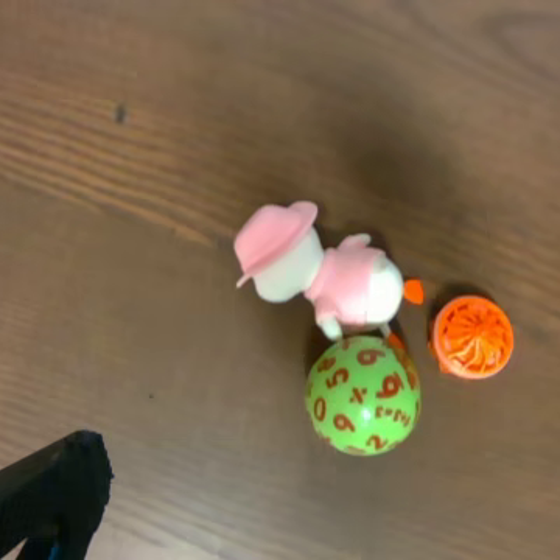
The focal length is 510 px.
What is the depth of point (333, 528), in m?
0.30
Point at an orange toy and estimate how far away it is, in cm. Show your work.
Position in the image: (472, 327)
Edges: (471, 296), (471, 378)
Size in pixels = 378 - 296 = 82 px
Actual size ~ 5.3 cm
Depth = focal length * actual size / size in pixels = 510 * 5.3 / 82 = 33.0 cm
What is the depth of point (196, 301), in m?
0.33
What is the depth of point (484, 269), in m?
0.36
